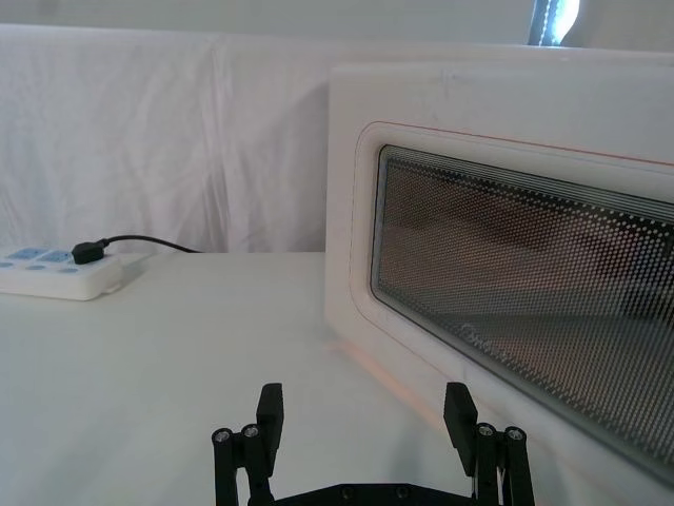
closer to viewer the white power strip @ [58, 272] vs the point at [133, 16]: the white power strip @ [58, 272]
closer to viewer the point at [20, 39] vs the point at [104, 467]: the point at [104, 467]
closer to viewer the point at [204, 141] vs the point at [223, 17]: the point at [204, 141]
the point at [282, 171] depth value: 25.2 in
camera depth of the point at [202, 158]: 24.5 in
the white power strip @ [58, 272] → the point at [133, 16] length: 20.6 in
